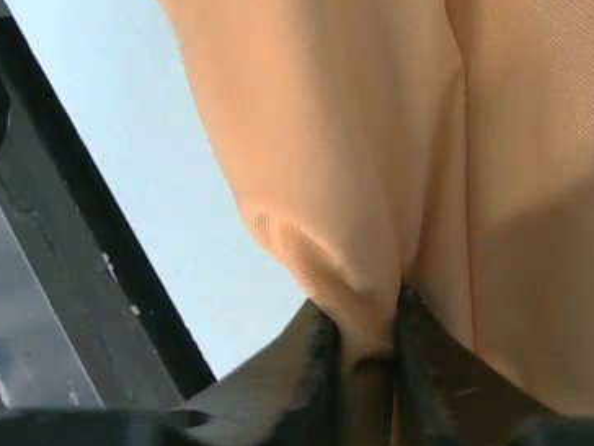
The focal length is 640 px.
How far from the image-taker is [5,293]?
0.525 metres

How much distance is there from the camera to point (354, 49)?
10.9 cm

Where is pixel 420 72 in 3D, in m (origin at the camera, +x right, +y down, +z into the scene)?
(0.023, -0.028, 0.117)

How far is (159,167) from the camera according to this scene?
0.797 ft

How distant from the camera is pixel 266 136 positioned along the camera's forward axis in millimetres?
113

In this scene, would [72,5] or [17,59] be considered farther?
[17,59]

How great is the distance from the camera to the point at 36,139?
33.7cm

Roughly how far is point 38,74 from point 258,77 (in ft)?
0.872

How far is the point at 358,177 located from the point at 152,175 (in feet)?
0.504

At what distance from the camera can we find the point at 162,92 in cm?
22.2

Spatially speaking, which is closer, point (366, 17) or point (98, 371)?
point (366, 17)

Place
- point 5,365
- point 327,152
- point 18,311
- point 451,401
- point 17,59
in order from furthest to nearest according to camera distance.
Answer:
point 5,365
point 18,311
point 17,59
point 327,152
point 451,401

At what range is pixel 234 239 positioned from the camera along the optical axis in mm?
218

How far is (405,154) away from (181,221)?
13.9 cm

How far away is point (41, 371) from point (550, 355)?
1.562 ft

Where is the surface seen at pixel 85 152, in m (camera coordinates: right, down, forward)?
(-0.100, -0.034, 0.319)

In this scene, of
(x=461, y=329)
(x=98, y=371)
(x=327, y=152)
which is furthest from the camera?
(x=98, y=371)

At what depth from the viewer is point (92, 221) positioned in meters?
0.321

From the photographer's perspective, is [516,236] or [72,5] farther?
[72,5]

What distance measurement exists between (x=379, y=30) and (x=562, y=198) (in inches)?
1.81

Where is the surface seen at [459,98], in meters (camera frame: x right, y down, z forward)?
(0.032, -0.024, 0.123)

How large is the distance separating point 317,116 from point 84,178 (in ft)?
0.788

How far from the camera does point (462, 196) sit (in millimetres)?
130
